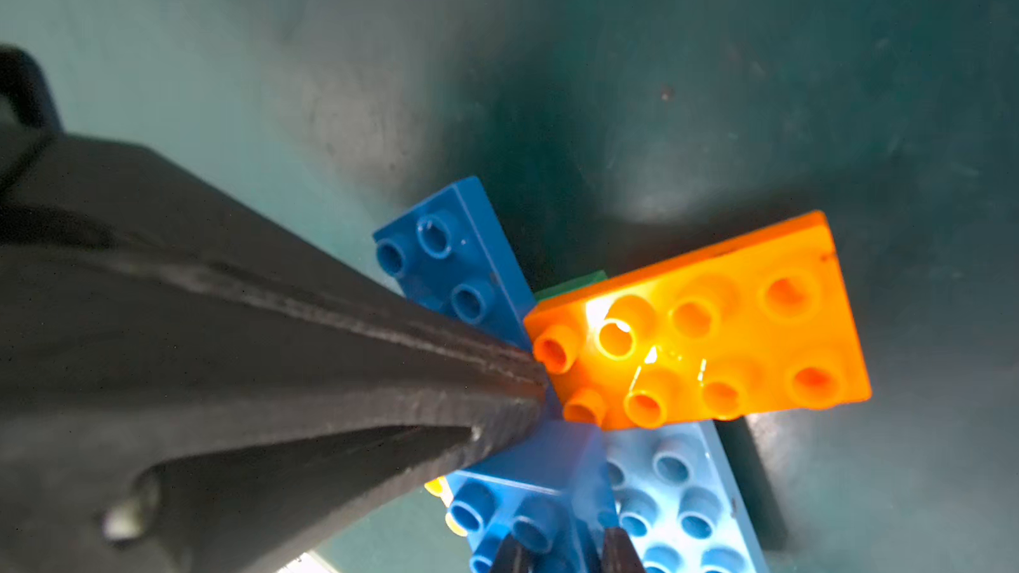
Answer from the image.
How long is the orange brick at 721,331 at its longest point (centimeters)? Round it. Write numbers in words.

six centimetres

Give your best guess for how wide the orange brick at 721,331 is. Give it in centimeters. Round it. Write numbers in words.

three centimetres

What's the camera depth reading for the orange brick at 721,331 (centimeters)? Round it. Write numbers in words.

nine centimetres

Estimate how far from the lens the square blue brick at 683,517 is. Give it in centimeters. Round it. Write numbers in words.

eleven centimetres

